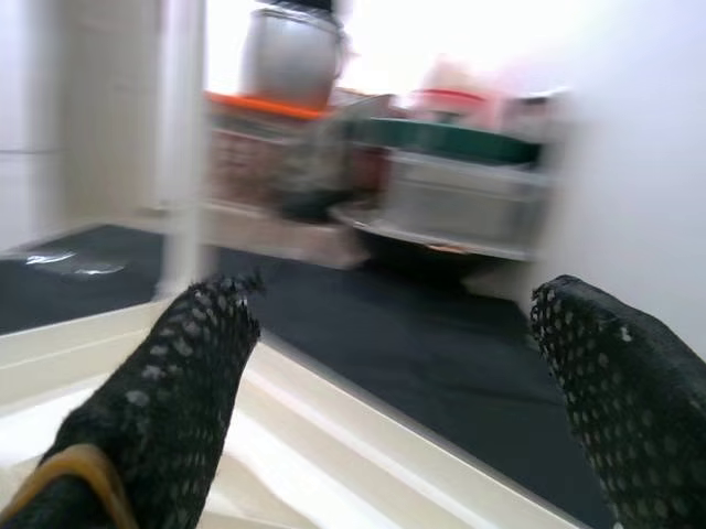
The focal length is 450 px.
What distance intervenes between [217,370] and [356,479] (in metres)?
0.295

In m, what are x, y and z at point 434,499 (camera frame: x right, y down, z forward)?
(0.059, 0.171, 0.310)

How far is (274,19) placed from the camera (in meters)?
1.084

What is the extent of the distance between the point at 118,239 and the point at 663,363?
2.904 ft

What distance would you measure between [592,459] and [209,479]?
0.065 m

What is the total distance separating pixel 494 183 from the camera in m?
0.768

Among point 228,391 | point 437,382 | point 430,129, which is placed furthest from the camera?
point 430,129

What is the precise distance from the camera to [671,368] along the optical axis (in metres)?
0.063

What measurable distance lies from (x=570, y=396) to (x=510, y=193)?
0.739 m

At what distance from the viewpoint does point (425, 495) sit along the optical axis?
1.027ft

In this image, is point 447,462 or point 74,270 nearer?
point 447,462

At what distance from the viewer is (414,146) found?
79.6 cm

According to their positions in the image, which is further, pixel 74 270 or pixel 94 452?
pixel 74 270

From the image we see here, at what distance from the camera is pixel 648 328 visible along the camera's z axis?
0.229 feet

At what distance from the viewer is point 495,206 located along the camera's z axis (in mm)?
779

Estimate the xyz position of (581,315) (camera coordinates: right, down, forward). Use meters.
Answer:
(0.041, 0.011, 0.080)

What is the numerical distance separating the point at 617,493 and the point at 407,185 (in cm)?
73.1

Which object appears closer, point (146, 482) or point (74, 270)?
point (146, 482)

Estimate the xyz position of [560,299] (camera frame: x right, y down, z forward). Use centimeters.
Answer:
(4.1, 0.9, 8.6)

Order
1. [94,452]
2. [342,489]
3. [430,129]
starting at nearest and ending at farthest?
[94,452] < [342,489] < [430,129]

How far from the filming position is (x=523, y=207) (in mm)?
775

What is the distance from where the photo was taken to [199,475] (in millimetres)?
69

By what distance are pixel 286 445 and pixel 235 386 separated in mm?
308
